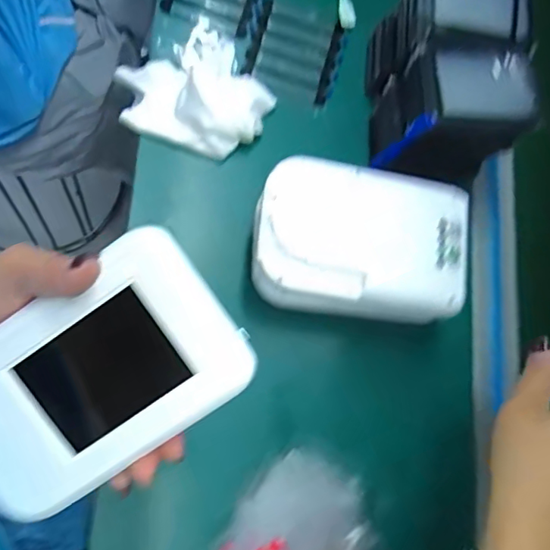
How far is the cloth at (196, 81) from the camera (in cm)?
45.5
